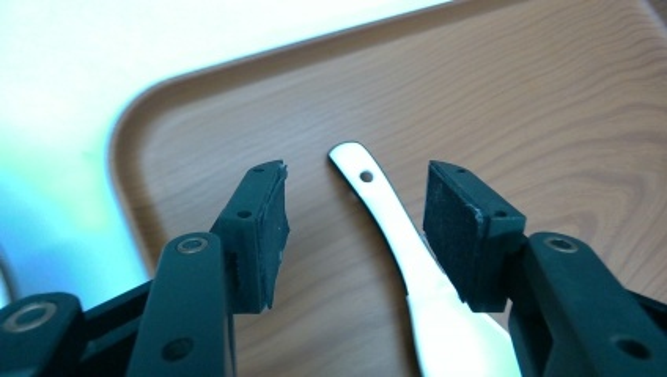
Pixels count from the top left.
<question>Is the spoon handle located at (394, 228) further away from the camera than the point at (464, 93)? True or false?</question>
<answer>false</answer>
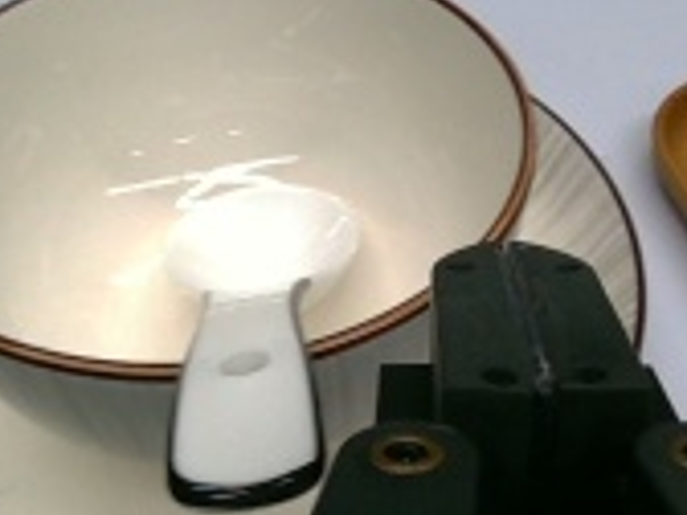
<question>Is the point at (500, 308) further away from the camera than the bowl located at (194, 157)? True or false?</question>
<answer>false</answer>
